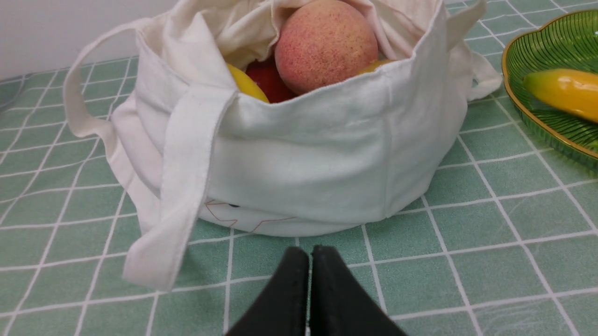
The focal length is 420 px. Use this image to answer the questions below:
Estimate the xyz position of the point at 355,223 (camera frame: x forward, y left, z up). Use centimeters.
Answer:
(26.6, -3.4, -3.2)

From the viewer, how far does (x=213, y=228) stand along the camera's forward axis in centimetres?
30.7

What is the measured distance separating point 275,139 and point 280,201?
4.4 centimetres

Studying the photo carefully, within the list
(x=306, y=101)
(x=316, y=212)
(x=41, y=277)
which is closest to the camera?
(x=306, y=101)

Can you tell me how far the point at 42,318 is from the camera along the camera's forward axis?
0.269 meters

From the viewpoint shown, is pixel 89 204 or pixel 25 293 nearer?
pixel 25 293

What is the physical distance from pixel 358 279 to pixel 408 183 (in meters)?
0.068

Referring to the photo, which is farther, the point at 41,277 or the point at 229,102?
the point at 41,277

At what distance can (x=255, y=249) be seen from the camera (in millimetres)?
289

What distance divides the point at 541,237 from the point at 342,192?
0.140 m

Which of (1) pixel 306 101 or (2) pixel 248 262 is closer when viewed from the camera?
(1) pixel 306 101

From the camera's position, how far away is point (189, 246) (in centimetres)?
29.7

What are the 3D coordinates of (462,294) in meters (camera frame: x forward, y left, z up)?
(0.247, -0.094, -0.071)

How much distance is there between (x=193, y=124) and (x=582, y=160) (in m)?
0.262

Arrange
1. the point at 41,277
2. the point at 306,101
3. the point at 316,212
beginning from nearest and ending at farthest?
the point at 306,101 → the point at 316,212 → the point at 41,277

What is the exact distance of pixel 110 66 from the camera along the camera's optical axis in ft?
1.735

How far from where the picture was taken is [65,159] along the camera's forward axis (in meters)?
0.394

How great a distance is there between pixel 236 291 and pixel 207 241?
0.163 ft

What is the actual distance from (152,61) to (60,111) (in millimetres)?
300

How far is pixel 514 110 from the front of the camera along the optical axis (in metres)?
0.367

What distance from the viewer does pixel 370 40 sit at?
0.941 feet

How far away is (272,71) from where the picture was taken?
0.312 meters

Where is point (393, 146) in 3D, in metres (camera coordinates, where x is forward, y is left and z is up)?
(0.217, -0.047, 0.014)
